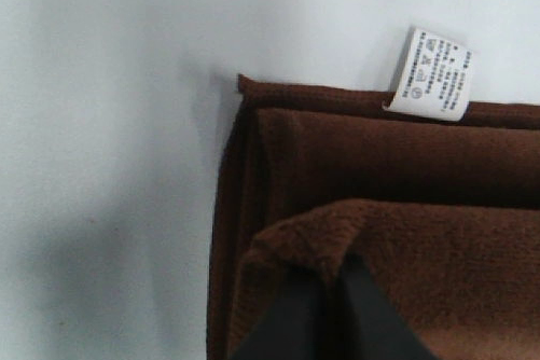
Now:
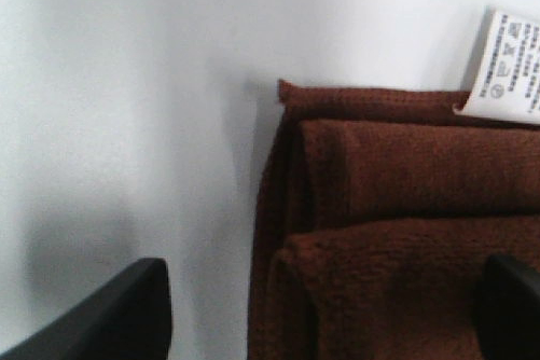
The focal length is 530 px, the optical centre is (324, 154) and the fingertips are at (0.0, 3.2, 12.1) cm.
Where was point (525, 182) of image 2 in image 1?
[438, 162]
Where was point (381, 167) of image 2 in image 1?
[321, 147]
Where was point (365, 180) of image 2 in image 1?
[309, 156]
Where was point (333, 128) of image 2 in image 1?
[283, 115]
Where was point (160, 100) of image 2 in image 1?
[138, 88]
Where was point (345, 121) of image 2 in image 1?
[292, 110]
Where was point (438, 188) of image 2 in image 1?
[368, 164]
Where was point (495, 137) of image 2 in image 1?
[414, 128]
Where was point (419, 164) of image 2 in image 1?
[353, 145]
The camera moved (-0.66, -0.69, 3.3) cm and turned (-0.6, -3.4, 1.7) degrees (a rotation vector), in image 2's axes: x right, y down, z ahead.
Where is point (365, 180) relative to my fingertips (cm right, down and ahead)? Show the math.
Same point in image 1: (309, 156)
Lens distortion: small
Without the rotation = (309, 156) rotated by (0.6, 3.4, -1.7) degrees = (340, 150)
Parallax in y = 150 - 180 = -30 px
Pixels from centre = 150 - 154 = -4 px
Depth = (focal length × move down - pixels from centre × move ahead) / parallax = (530 × (-0.69) - (-4) × 3.3) / (-30) = (-365.7 - (-13.2)) / (-30) = -352.5 / (-30) = 11.8 cm
Right of the camera = (x - centre x) × depth / focal length = (365 - 324) × 11.8 / 530 = 0.9 cm
Down from the camera = (y - centre y) × depth / focal length = (180 - 154) × 11.8 / 530 = 0.6 cm
From the fingertips = (right, down, depth) - fingertips = (0.9, 0.6, 11.8) - (0.0, 3.2, 12.1) = (0.9, -2.6, -0.3) cm
Would closing now pinch that exact spot? no
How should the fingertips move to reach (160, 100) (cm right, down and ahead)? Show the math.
Same point in image 1: (138, 88)
Lens distortion: small
Without the rotation = (138, 88) rotated by (0.6, 3.4, -1.7) degrees = (171, 89)
Parallax in x = 171 - 160 = 11 px
Pixels from centre = 171 - 324 = -153 px
Depth = (focal length × move right - pixels from centre × move ahead) / parallax = (530 × (-0.66) - (-153) × 3.3) / 11 = (-349.8 - (-504.9)) / 11 = 155.1 / 11 = 14.1 cm
Right of the camera = (x - centre x) × depth / focal length = (160 - 324) × 14.1 / 530 = -4.4 cm
Down from the camera = (y - centre y) × depth / focal length = (100 - 154) × 14.1 / 530 = -1.4 cm
From the fingertips = (right, down, depth) - fingertips = (-4.4, -1.4, 14.1) - (0.0, 3.2, 12.1) = (-4.4, -4.6, 2.0) cm
Would closing now pinch that exact spot? no
